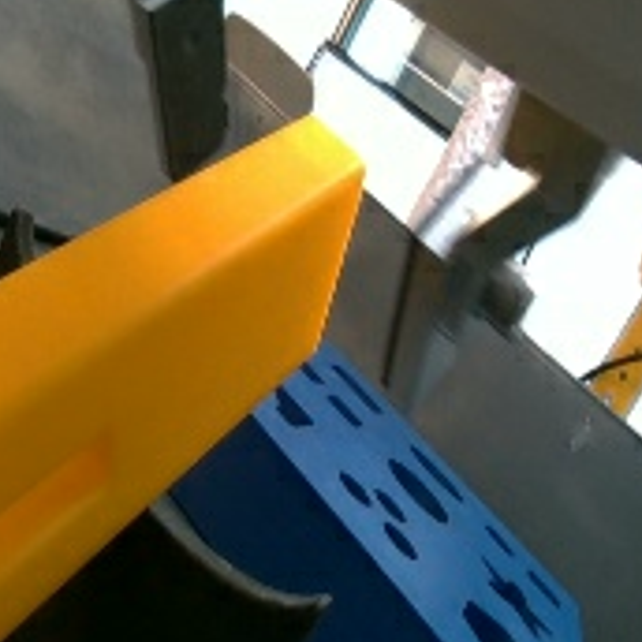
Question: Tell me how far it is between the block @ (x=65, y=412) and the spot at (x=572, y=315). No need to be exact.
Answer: Roughly 254 cm

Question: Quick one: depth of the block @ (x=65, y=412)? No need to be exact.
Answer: Roughly 10 cm

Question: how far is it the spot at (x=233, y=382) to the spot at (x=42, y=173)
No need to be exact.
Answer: Roughly 29 cm

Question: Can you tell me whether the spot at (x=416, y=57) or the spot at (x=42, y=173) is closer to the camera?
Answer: The spot at (x=42, y=173)

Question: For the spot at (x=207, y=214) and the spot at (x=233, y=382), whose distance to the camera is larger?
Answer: The spot at (x=233, y=382)

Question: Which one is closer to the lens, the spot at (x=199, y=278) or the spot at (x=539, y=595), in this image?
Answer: The spot at (x=199, y=278)

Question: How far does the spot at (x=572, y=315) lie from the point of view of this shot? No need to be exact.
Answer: Roughly 241 cm

